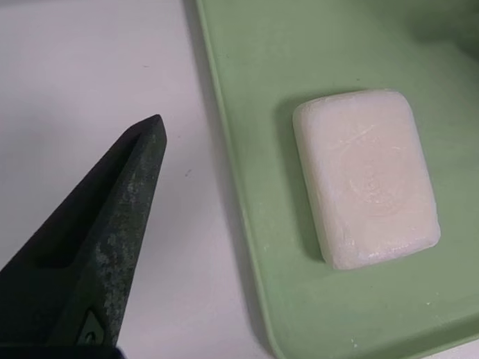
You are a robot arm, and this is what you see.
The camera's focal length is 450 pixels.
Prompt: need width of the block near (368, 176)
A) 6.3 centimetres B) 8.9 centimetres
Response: A)

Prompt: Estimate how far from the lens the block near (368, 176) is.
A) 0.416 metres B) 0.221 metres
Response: B)

